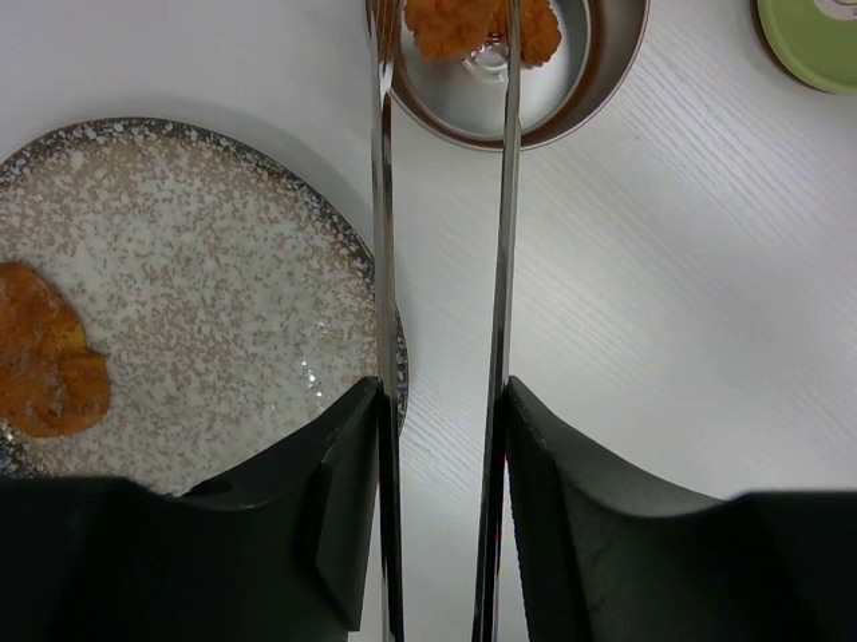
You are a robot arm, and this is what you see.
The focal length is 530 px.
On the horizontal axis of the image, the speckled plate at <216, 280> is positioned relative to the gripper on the left.
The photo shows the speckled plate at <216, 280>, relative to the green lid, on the left.
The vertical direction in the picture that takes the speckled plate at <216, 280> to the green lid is up.
